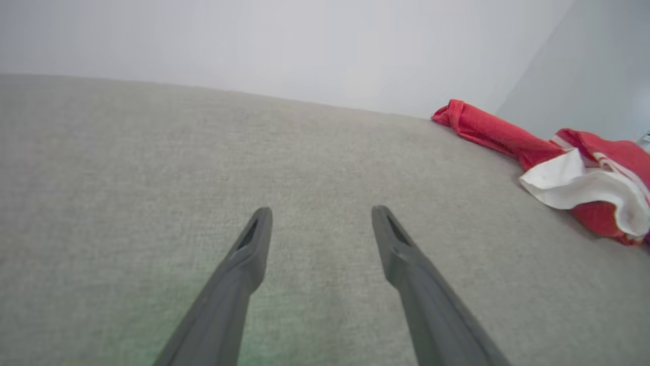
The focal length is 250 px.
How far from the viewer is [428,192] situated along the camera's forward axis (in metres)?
0.216

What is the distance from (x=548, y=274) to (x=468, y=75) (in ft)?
1.691

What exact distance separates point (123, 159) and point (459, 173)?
0.950 ft

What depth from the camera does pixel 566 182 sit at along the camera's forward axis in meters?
0.246

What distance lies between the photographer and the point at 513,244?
0.193 meters

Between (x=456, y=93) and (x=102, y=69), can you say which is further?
(x=456, y=93)

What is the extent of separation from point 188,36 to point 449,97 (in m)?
0.552

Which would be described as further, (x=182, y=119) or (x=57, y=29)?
(x=57, y=29)

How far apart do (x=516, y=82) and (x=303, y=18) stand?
1.821 feet

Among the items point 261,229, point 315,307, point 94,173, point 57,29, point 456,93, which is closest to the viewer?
point 261,229

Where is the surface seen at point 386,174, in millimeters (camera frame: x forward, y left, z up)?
(222, -56, 1)

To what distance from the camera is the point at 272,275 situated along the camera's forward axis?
13.3cm

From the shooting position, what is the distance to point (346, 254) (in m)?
0.152

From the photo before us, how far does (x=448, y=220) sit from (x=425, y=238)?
33 mm

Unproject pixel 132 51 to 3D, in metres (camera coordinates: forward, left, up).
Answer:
(0.378, 0.293, 0.193)

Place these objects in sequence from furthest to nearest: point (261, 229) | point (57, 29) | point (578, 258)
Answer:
point (57, 29) → point (578, 258) → point (261, 229)

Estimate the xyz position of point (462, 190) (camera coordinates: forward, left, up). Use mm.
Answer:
(231, -130, -13)

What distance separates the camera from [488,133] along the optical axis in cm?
32.9

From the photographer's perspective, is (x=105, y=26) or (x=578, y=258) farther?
(x=105, y=26)

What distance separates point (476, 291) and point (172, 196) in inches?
7.82

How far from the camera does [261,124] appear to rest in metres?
0.243

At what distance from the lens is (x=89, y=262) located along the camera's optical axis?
4.63 inches

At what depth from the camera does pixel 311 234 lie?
0.157 metres
